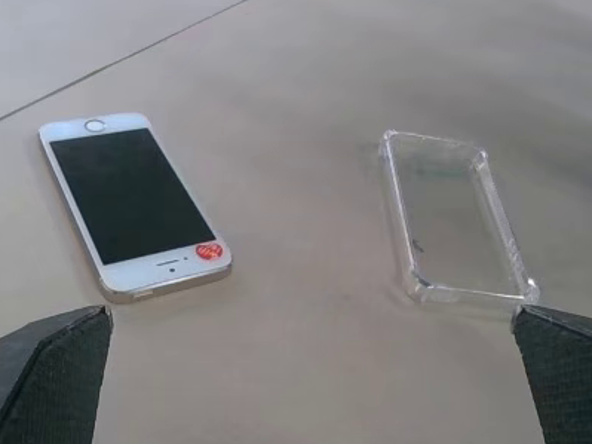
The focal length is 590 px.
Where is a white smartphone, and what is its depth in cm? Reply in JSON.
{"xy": [149, 238], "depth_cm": 25.0}
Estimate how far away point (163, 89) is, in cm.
34.1
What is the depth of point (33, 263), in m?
0.23
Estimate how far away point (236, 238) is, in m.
0.27
